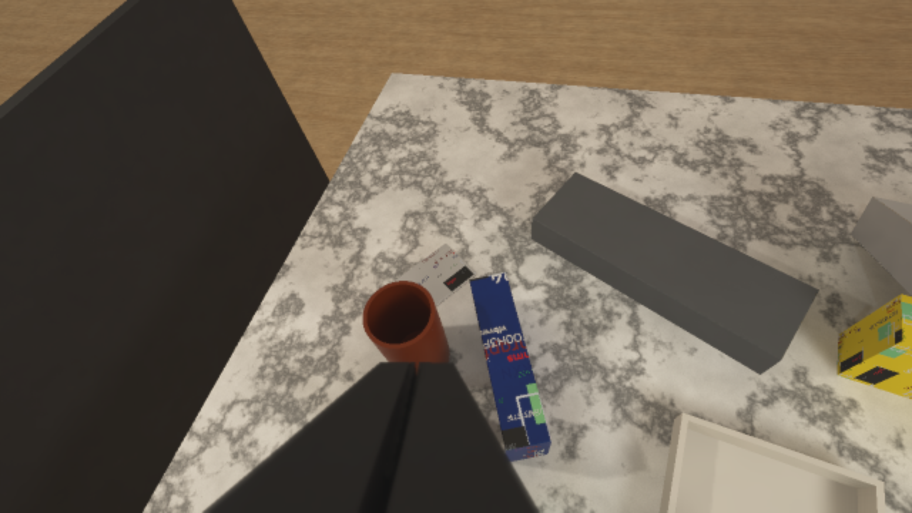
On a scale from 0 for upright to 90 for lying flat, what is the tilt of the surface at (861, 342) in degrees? around 0°
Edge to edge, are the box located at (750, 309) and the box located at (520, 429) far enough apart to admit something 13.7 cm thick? no
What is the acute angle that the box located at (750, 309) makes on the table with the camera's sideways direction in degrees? around 41°
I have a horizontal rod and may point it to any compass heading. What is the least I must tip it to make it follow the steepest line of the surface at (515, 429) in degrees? around 0°
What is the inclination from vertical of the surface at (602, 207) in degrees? around 90°
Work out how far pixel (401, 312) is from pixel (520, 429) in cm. around 14.3 cm
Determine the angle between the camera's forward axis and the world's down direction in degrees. around 34°
